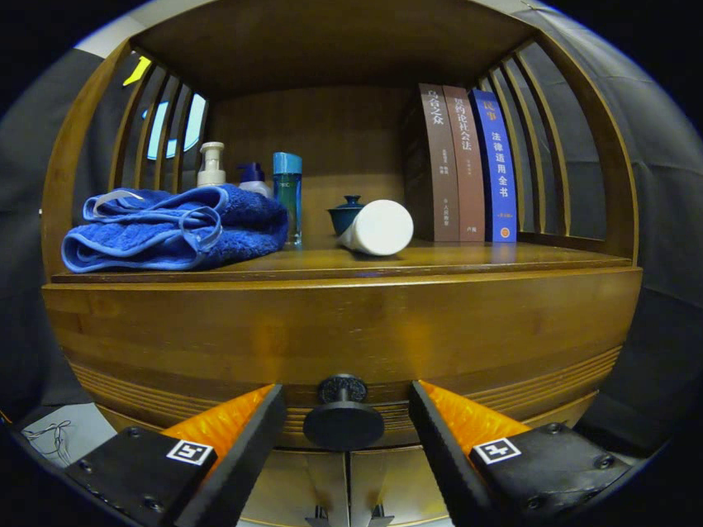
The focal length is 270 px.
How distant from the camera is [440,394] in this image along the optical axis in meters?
0.117

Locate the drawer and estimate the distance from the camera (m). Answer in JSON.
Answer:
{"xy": [342, 334], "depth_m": 0.129}

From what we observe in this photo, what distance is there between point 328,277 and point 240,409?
3.43 inches

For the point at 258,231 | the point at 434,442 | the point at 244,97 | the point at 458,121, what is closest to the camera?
the point at 434,442

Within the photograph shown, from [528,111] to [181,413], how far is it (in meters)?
0.548

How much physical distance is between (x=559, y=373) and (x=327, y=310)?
0.605ft

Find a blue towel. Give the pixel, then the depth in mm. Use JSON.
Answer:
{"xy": [173, 228], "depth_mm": 148}

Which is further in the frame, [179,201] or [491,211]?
[491,211]

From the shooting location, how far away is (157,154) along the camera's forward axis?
29.3 cm

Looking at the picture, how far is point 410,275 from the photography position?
13.4 centimetres

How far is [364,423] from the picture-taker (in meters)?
0.100

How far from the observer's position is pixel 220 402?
5.26 inches

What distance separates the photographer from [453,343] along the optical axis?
132 millimetres

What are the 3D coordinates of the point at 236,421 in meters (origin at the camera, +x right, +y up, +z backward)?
(-0.050, -0.078, -0.090)

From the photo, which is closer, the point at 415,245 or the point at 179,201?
the point at 179,201

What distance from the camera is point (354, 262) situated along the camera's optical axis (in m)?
0.161

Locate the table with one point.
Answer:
(474, 258)

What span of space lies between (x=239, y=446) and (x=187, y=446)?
0.068 feet

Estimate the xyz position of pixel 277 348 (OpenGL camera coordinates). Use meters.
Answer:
(-0.038, -0.050, -0.128)

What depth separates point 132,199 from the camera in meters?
0.173
